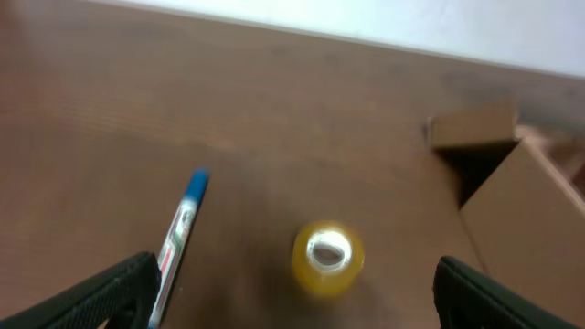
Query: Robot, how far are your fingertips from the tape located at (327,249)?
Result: ~0.167 m
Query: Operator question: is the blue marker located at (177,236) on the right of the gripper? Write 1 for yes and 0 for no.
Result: 0
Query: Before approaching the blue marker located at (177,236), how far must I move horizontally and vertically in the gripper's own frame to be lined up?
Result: left by 0.089 m and down by 0.077 m
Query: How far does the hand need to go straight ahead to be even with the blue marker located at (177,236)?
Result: ~0.110 m
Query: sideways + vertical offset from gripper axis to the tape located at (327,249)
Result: right by 0.029 m and down by 0.105 m
